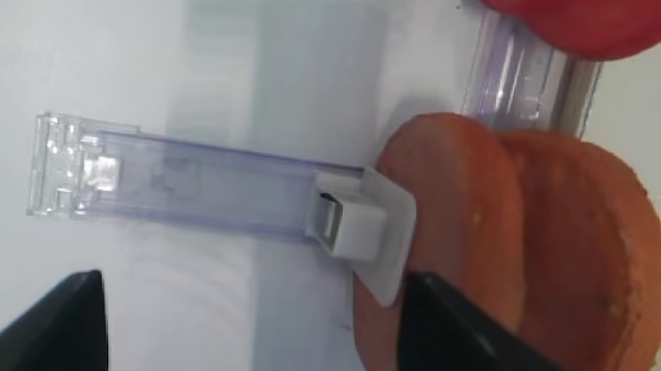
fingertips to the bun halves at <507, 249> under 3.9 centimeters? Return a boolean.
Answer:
false
